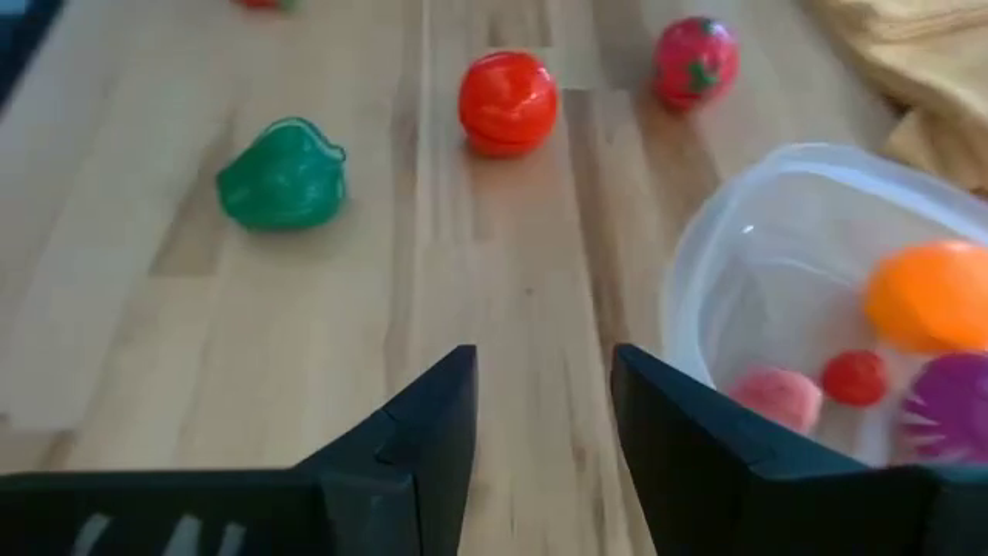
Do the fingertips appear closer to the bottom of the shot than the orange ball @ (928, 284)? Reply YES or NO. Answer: YES
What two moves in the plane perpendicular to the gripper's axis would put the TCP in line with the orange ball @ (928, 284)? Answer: 0.176 metres to the right, then 0.022 metres down
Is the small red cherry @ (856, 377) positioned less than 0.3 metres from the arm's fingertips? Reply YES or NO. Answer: YES
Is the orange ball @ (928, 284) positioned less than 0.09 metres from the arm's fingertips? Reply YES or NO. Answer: NO
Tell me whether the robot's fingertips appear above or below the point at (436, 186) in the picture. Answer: below
